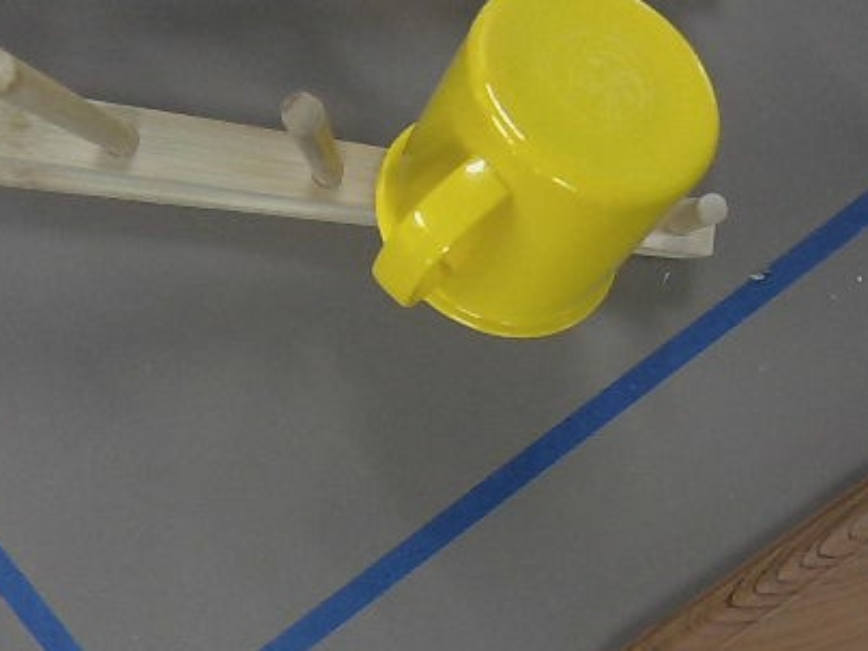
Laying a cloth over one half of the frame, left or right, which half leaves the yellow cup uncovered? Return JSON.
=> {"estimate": "left"}
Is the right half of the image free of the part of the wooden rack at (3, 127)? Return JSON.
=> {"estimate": "yes"}
